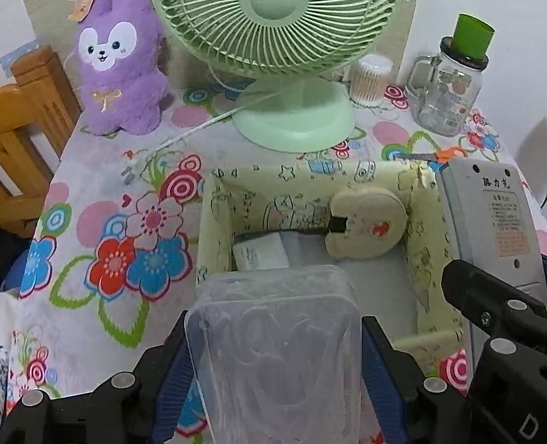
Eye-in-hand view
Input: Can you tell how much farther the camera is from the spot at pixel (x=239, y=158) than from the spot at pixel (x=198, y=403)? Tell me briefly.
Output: Around 158 mm deeper.
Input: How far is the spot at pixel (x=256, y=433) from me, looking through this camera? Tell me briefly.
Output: It's roughly 103 mm from the lens.
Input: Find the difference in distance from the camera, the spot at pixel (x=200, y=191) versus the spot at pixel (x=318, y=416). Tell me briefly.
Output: Just about 270 mm.
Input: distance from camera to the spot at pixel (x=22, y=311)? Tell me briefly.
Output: I'd say 278 mm.
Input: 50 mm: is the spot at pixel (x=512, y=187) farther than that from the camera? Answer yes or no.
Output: Yes.
